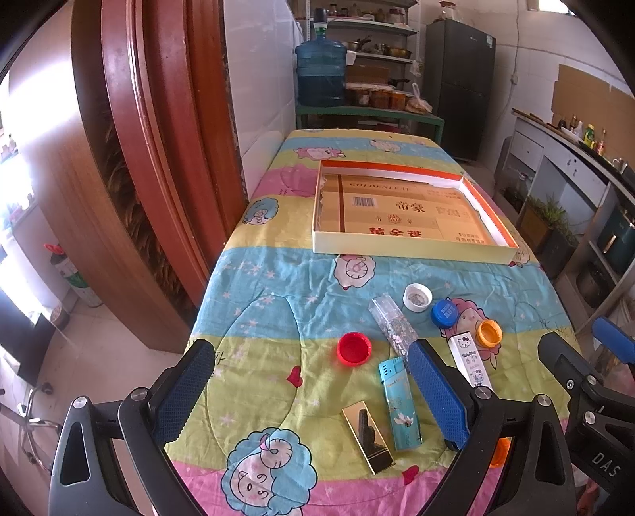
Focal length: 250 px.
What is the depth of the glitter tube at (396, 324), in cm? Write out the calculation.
True size ~ 2.5 cm
Opposite edges: (383, 333), (406, 318)
Size in the image = sqrt((406 - 383)**2 + (333 - 318)**2) = 27 px
Depth = focal length * true size / size in the image = 250 * 2.5 / 27 = 23.1 cm
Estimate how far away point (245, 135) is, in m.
0.35
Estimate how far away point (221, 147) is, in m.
0.28
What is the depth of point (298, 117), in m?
1.09
